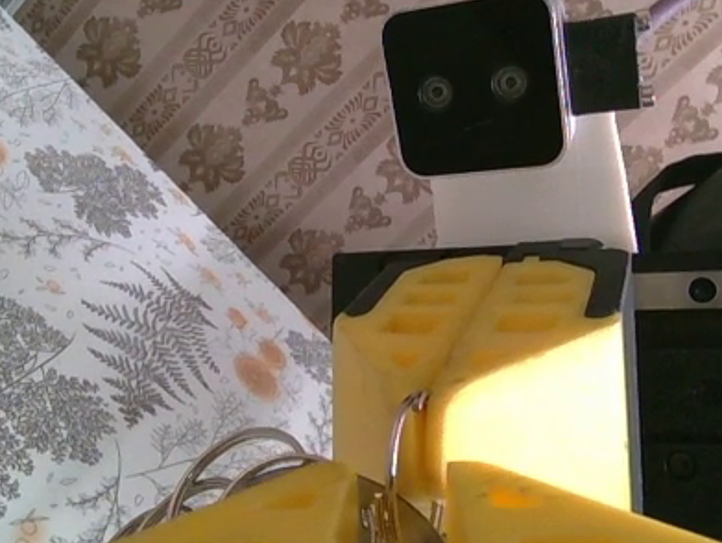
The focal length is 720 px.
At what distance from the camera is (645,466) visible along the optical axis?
0.518 ft

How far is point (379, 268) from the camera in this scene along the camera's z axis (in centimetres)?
18.0

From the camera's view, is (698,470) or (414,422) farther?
(698,470)

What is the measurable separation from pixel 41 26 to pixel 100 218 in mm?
292

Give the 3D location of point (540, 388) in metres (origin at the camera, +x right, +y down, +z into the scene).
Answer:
(0.026, 0.017, 0.104)

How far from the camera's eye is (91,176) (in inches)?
21.74

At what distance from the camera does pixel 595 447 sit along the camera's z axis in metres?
0.108

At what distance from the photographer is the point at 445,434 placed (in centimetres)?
9.6

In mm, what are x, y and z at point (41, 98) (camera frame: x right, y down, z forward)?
(-255, -138, 575)

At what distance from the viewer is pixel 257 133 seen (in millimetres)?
688

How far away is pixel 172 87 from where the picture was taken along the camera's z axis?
0.690 m

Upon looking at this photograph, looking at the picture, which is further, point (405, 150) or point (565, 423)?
point (405, 150)

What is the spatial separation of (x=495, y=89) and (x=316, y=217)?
538 millimetres

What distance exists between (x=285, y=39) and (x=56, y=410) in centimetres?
41.0

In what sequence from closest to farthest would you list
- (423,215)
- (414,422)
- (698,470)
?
(414,422), (698,470), (423,215)

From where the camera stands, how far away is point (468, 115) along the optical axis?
0.173 m

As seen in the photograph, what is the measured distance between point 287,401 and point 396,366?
448 mm
